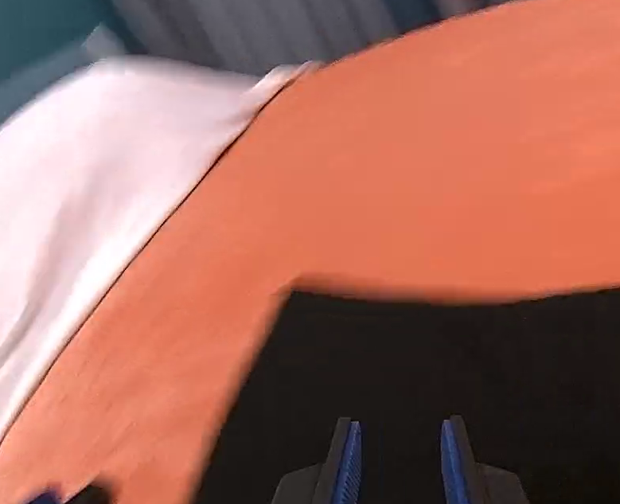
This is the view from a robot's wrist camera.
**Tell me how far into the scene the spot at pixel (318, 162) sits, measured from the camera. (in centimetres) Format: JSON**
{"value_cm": 67.0}

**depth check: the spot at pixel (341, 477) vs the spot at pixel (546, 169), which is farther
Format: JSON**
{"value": "spot at pixel (546, 169)"}

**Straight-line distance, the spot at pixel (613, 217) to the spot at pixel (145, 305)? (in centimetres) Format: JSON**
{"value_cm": 51.1}

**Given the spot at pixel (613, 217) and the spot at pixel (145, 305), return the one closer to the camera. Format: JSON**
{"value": "spot at pixel (613, 217)"}

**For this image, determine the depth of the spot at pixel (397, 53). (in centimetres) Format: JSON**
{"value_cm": 110.2}

